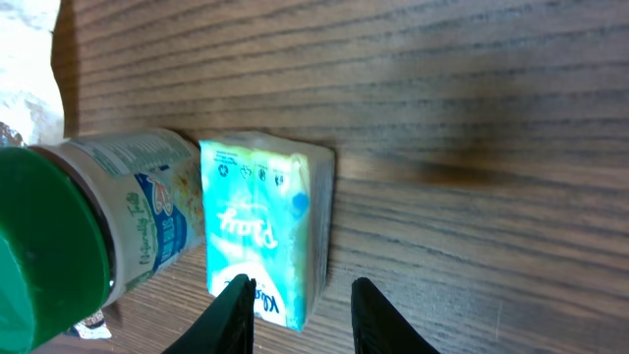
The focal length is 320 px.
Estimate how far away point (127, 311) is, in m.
0.22
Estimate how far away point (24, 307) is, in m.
0.09
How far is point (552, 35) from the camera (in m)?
0.10
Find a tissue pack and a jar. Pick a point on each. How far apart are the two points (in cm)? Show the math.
Tissue pack: pixel (267, 173), depth ≈ 10.8 cm
Jar: pixel (121, 177), depth ≈ 11.3 cm
Difference in the image plane ≈ 5.3 cm
Depth difference = 11.3 - 10.8 = 0.5 cm
Straight-line distance = √(difference in the image plane² + depth difference²) = √(5.3² + 0.5²) = 5.3 cm
